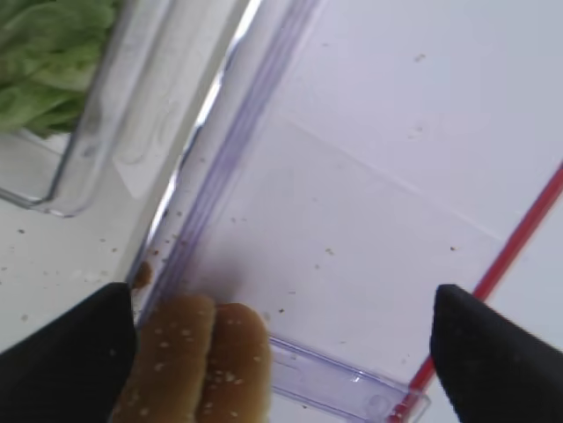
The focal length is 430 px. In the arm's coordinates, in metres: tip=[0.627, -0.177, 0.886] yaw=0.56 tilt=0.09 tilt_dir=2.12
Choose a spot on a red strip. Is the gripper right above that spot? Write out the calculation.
Red strip: at (550, 194)
Spot straight below the gripper: (281, 200)
Offset right in the image ≈ 0.145 m
Offset up in the image ≈ 0.002 m
Image right, in the arm's axes = (cos(yaw), sin(yaw)) = (cos(0.56), sin(0.56)) = (0.847, 0.531)
Image up, in the arm's axes = (-sin(yaw), cos(yaw)) = (-0.531, 0.847)
Move = offset right * image right + offset up * image up = 0.145 * (0.847, 0.531) + 0.002 * (-0.531, 0.847) = (0.122, 0.079) m
Goal = tip + move = (0.627, -0.177) + (0.122, 0.079) = (0.749, -0.098) m
Length of the move = sqrt(0.122^2 + 0.079^2) = 0.145 m
Lined up (within 0.02 m)? 0.145 >= 0.02, so no
